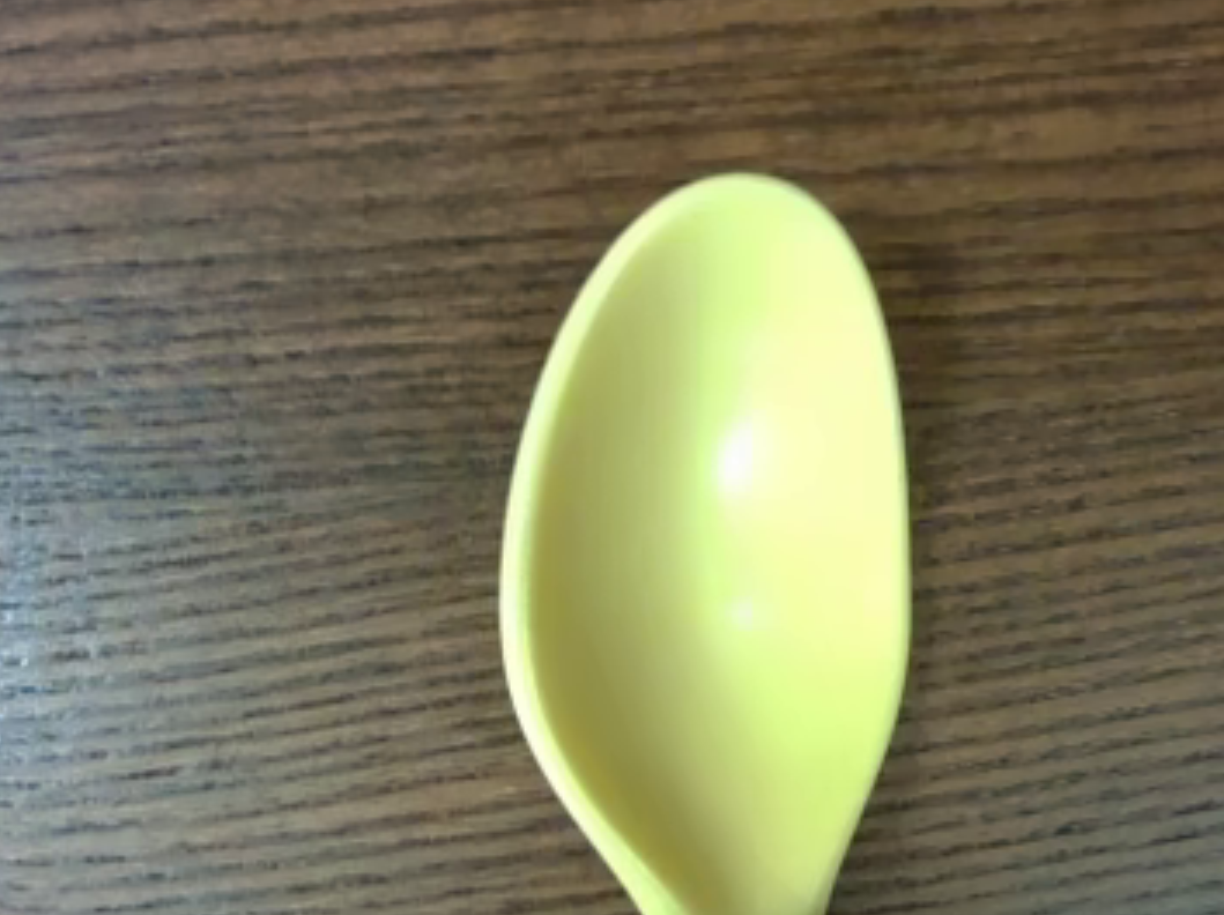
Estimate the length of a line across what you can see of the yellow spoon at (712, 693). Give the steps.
Physical span ≈ 3.0 cm
Opposite edges: (511, 693), (903, 693)
Span in pixels = 903 - 511 = 392 px
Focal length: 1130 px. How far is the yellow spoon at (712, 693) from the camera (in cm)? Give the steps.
Distance = focal length * physical span / span in pixels = 1130 * 3.0 / 392 = 8.6 cm
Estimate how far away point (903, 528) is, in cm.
8.9
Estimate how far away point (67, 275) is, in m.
0.093
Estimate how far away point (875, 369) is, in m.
0.087
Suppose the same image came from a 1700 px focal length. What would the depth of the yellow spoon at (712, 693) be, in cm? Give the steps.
Distance = focal length * physical span / span in pixels = 1700 * 3.0 / 392 = 13.0 cm
